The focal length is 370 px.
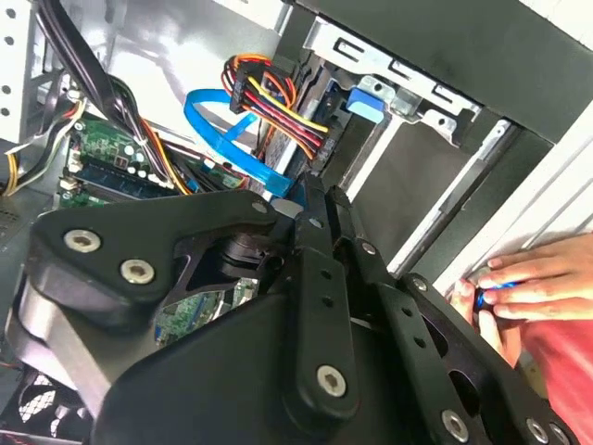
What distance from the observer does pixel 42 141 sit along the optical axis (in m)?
0.321

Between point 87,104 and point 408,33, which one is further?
point 87,104

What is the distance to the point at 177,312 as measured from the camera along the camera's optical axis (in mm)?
434

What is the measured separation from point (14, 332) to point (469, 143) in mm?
179

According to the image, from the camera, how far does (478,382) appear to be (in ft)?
0.317

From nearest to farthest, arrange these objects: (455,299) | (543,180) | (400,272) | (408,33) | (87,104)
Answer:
(408,33)
(400,272)
(87,104)
(543,180)
(455,299)

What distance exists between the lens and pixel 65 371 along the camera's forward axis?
0.070 metres

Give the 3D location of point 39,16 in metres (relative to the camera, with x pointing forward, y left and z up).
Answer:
(0.167, 0.118, 0.094)

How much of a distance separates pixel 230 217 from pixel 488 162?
135 mm

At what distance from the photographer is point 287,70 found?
14.8cm

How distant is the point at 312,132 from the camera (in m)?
0.175

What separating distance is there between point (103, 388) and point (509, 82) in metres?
0.174

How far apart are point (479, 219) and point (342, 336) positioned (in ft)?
0.464

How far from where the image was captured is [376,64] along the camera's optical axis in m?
0.149

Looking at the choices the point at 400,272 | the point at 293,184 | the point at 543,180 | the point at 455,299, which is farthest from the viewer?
the point at 455,299

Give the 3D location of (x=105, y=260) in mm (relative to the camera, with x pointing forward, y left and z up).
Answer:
(70, 37, -8)

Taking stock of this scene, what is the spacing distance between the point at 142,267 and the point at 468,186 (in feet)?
0.538

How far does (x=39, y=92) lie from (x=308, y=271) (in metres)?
0.236

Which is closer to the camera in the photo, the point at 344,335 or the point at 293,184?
the point at 344,335

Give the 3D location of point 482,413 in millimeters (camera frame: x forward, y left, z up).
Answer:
(91, -47, -49)

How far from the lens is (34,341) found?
76 millimetres

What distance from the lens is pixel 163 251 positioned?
0.080m
